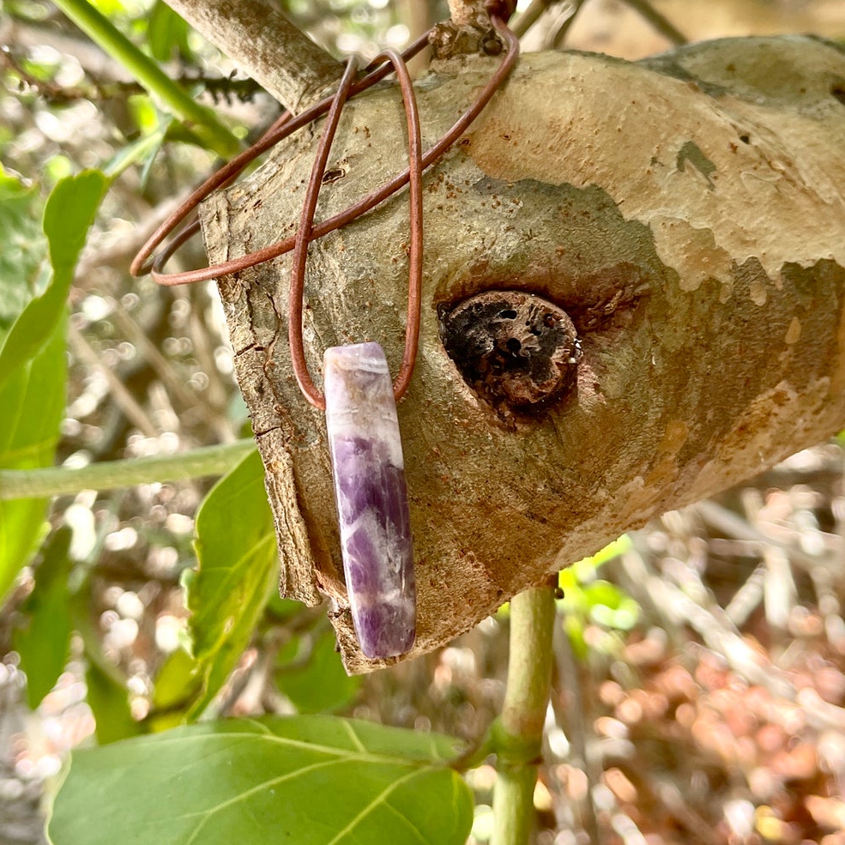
| depth to the purple stone pendant located at x=371, y=498 | 17 centimeters |
| farther of the looped leather cord located at x=347, y=216 and the oval green leaf located at x=266, y=820 | The oval green leaf |
| camera range to the knot on branch located at x=512, y=348 | 18 centimeters |
| distance the knot on branch located at x=512, y=348 to the purple stone pendant located at x=371, y=498 | 3 centimeters |
| closest to lens, point x=359, y=827 or point x=379, y=525 | Point x=379, y=525 |
| Euclidean distance the looped leather cord located at x=347, y=216 to the oval green leaf located at x=266, y=820 | 12 centimeters |
